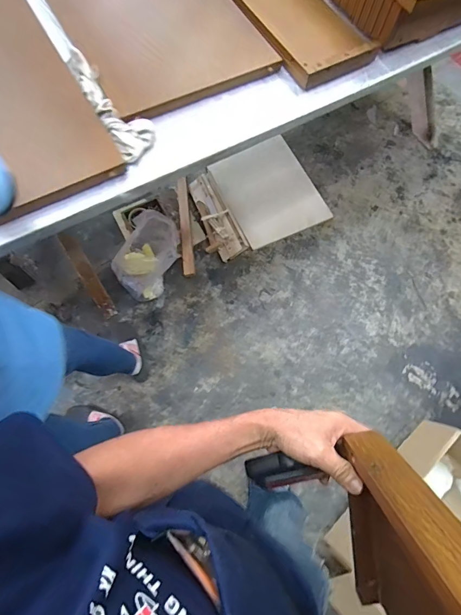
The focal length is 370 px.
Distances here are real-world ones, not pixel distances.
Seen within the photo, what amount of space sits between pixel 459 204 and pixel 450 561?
186.4 centimetres

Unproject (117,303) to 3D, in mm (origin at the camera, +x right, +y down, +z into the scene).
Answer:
(-457, -16, 1489)

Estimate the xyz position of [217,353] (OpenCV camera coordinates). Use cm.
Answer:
(-4.9, 17.6, 141.3)

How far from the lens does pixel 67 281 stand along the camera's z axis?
64.31 inches

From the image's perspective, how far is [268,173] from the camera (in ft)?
5.36

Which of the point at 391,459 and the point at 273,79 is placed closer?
the point at 391,459

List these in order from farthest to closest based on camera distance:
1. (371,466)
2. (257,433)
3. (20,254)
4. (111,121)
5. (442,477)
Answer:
(20,254) > (442,477) > (111,121) > (257,433) > (371,466)

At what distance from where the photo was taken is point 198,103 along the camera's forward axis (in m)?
0.85

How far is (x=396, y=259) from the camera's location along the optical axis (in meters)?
1.61

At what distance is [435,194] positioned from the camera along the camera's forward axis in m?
1.73

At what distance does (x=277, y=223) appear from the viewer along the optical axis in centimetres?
160.9

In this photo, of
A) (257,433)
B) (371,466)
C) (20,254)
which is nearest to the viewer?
(371,466)

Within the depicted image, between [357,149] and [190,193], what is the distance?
2.844 feet

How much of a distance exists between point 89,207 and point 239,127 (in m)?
0.40

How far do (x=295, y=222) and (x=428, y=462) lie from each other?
1.03 meters

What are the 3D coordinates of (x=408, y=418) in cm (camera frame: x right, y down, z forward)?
(66.5, 41.4, 137.5)

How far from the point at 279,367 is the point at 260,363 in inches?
2.87

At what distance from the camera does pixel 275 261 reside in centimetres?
157.0

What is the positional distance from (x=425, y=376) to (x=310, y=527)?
2.309 feet

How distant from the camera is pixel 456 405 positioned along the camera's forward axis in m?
1.39

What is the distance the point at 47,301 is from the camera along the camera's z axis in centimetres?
159.8

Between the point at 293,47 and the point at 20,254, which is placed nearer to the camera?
the point at 293,47

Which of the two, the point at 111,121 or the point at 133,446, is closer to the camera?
the point at 133,446
